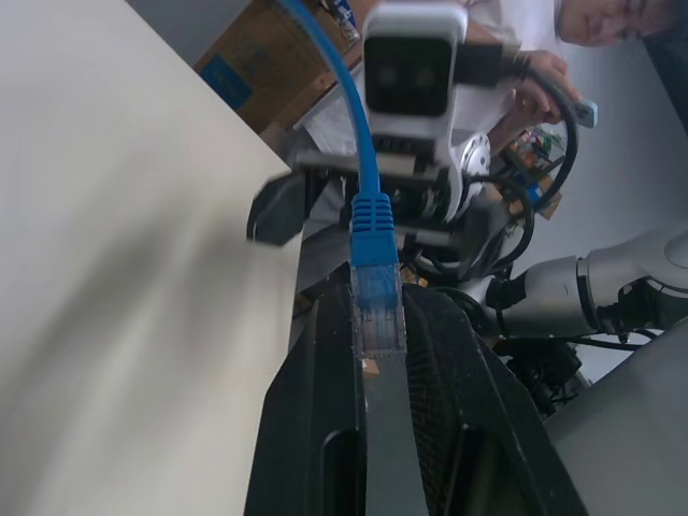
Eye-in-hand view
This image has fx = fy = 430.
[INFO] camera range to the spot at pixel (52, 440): 6.6 in
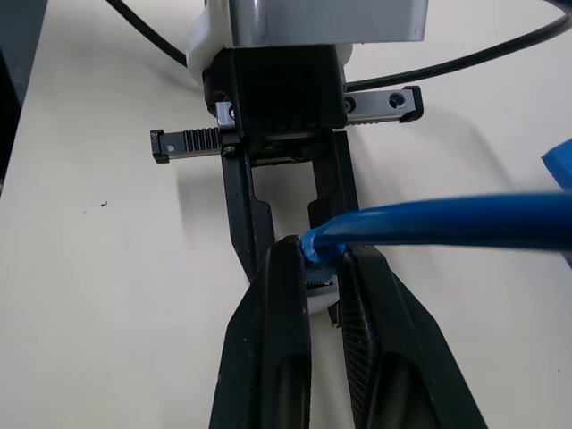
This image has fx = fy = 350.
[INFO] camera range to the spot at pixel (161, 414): 5.1 in
